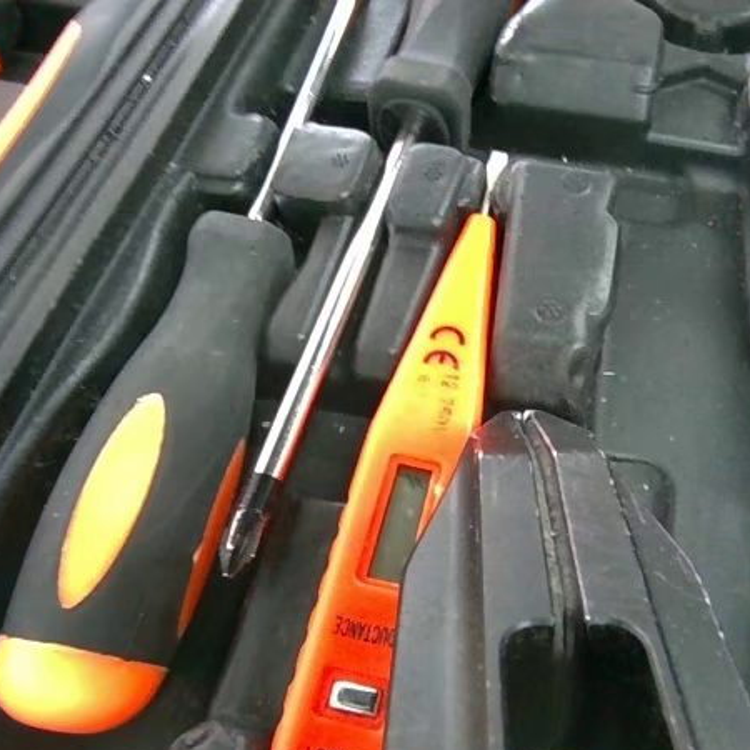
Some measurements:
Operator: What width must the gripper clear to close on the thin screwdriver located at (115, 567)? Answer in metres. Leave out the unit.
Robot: 0.023
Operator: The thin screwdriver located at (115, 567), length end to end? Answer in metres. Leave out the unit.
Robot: 0.098
